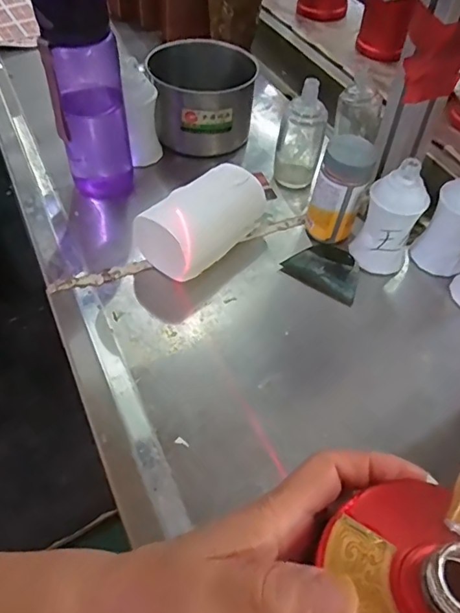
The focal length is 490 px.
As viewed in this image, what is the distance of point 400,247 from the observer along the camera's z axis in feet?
1.67

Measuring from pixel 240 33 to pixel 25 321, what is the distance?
76.1 cm

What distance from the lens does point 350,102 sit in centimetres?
58.8

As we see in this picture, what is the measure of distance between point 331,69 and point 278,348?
1.490 feet

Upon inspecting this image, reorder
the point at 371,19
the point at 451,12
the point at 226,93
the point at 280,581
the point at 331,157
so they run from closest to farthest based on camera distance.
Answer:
the point at 280,581, the point at 451,12, the point at 331,157, the point at 226,93, the point at 371,19

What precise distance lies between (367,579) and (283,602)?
0.04 m

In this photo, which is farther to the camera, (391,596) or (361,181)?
(361,181)

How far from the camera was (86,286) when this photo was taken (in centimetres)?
48.7

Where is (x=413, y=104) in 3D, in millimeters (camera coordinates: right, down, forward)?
(179, -197, 478)

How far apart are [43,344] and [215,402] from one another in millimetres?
564

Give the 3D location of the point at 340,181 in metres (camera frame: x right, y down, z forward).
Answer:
(0.112, -0.127, 0.497)

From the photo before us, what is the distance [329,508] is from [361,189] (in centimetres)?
35.5

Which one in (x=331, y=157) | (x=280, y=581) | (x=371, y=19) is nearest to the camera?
(x=280, y=581)

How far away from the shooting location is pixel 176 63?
0.62m

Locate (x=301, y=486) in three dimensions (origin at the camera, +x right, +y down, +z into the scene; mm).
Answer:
(32, 81, 218)

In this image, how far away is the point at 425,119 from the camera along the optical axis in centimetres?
49.1

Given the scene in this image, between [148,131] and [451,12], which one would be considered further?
[148,131]

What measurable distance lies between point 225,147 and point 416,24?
0.27m

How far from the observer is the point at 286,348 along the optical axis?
2.313 ft

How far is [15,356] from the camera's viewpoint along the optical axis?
1093 mm

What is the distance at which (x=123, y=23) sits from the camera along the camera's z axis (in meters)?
0.87

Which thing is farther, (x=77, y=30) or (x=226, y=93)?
(x=226, y=93)

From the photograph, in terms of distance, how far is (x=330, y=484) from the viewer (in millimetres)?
219
